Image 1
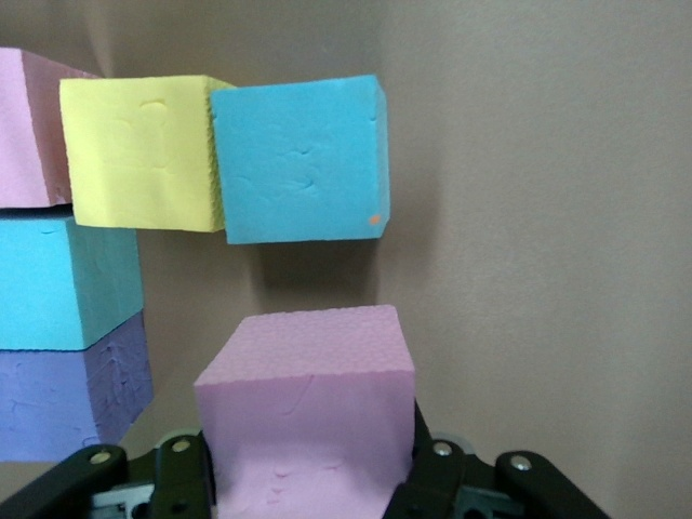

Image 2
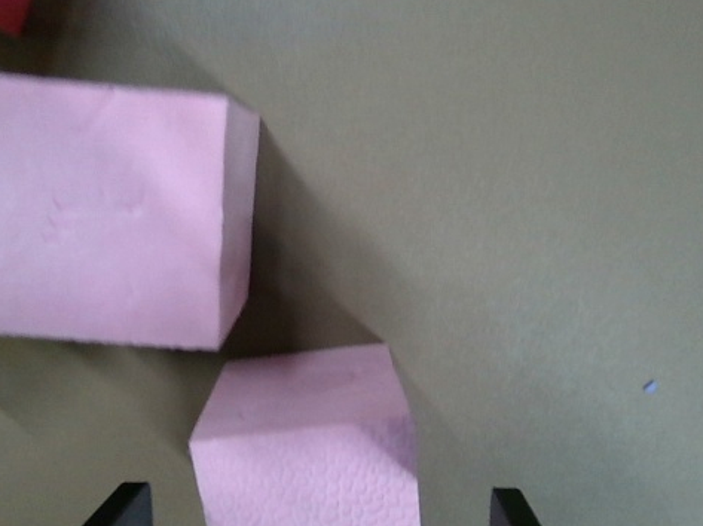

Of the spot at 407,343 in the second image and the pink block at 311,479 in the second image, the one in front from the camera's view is the pink block at 311,479 in the second image.
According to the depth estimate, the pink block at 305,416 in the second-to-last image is 0.11 m from the camera.
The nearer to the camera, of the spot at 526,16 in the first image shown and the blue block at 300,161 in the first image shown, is the blue block at 300,161 in the first image shown.
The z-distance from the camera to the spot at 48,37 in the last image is 0.19 m.
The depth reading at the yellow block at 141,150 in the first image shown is 0.16 m.
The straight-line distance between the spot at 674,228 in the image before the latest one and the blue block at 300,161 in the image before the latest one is 0.18 m.
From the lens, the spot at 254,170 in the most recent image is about 0.20 m away.
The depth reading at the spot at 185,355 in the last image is 0.21 m.
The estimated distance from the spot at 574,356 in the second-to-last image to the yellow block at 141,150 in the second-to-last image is 0.23 m.
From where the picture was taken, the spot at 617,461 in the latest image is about 0.23 m away.
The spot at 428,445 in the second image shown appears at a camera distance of 0.22 m.
